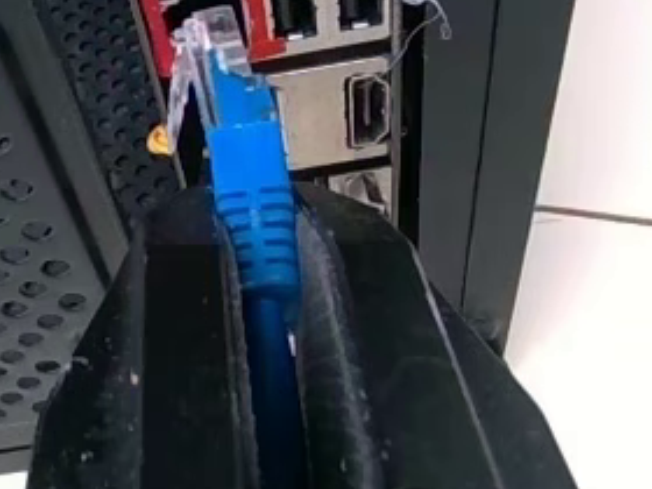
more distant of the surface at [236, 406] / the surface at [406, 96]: surface at [406, 96]
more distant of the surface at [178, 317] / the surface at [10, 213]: surface at [10, 213]
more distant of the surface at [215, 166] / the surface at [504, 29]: surface at [504, 29]
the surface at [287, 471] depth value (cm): 7.5
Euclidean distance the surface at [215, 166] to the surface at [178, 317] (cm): 2.6
